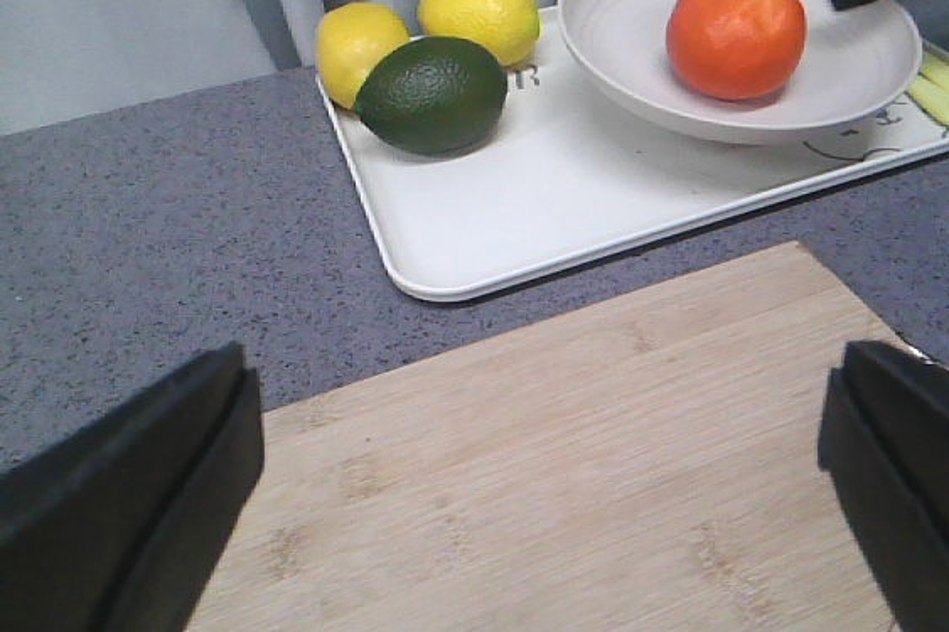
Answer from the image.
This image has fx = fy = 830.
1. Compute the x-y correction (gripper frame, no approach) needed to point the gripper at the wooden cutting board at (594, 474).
0.8in to the right, then 4.8in down
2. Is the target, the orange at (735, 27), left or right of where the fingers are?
right
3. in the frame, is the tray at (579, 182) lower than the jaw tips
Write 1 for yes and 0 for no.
0
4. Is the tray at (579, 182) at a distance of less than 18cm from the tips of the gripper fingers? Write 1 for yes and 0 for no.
0
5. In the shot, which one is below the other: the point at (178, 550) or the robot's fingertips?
the point at (178, 550)
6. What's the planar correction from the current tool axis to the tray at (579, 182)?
1.0in to the right, then 2.9in down
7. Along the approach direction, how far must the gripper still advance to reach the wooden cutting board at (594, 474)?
5.8in
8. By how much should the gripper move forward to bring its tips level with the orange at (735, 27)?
13.3in
